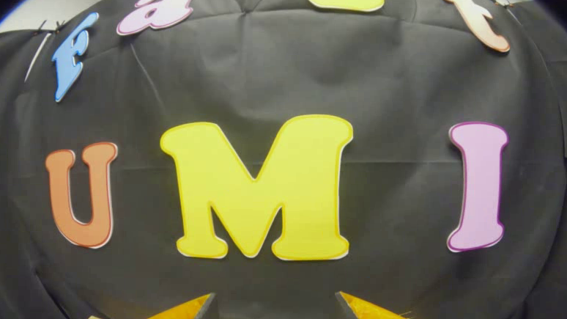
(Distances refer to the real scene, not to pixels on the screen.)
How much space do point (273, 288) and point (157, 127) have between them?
0.437m

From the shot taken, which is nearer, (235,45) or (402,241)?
(402,241)

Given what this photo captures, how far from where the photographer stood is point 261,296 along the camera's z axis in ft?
1.293

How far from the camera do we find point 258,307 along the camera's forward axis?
1.288 feet

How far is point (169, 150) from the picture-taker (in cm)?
41.4

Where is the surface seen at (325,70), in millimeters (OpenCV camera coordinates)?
(79, -194, 411)

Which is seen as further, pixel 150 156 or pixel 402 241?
pixel 150 156

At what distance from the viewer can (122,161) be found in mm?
419

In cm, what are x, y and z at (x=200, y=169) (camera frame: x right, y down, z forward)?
(-15.2, 1.6, 41.0)

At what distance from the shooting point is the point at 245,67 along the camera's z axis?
0.418m

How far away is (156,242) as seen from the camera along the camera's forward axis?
407 millimetres

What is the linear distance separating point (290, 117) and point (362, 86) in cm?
15.4

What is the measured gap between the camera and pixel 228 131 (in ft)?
1.354

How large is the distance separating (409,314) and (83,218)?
2.866ft

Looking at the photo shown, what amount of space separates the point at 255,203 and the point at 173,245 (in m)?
0.204

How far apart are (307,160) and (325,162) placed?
0.105 feet

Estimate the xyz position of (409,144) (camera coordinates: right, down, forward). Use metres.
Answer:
(0.232, -0.040, 0.391)

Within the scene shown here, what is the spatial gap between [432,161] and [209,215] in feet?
1.441

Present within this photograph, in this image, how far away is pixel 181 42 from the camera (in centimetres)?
42.5

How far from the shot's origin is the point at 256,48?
1.376 feet
